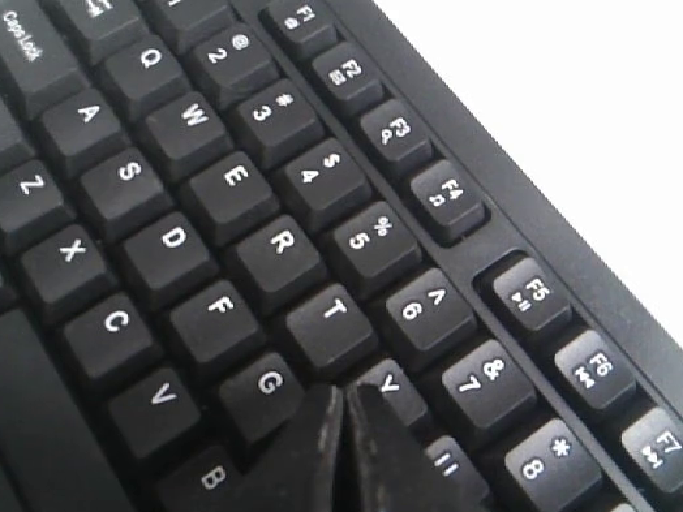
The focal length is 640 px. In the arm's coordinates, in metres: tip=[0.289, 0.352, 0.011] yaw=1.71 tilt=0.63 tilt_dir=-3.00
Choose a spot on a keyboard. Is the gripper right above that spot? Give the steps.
Keyboard: pixel (349, 235)
Spot straight below the gripper: (342, 465)
Gap right in the image ≈ 0.001 m
Gap up in the image ≈ 0.048 m
Image right, in the arm's axes = (cos(yaw), sin(yaw)) = (cos(1.71), sin(1.71)) = (-0.139, 0.990)
Image up, in the arm's axes = (-sin(yaw), cos(yaw)) = (-0.990, -0.139)
Move = gap right × image right + gap up × image up = 0.001 × (-0.139, 0.990) + 0.048 × (-0.990, -0.139) = (-0.048, -0.006) m
New position = tip + move = (0.289, 0.352) + (-0.048, -0.006) = (0.241, 0.346) m
Length of the move = √((-0.048)² + (-0.006)²) = 0.048 m
Lined up (within 0.02 m)? 0.048 ≥ 0.02, so no
